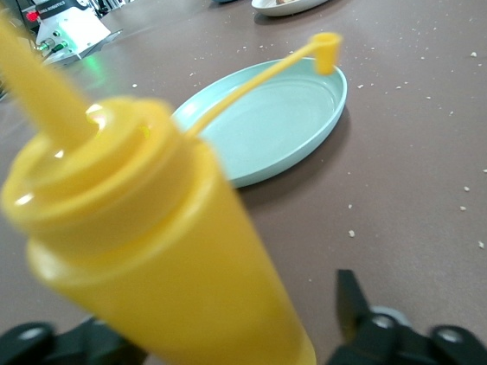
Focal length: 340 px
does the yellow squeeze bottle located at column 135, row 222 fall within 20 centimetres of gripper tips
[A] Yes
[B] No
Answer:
[A]
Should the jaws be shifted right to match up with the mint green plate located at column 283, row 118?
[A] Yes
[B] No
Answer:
[A]
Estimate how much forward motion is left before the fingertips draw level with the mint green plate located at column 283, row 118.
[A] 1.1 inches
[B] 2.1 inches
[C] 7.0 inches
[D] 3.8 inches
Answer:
[C]
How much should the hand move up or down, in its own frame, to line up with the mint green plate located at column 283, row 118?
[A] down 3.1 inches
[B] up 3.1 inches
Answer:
[B]
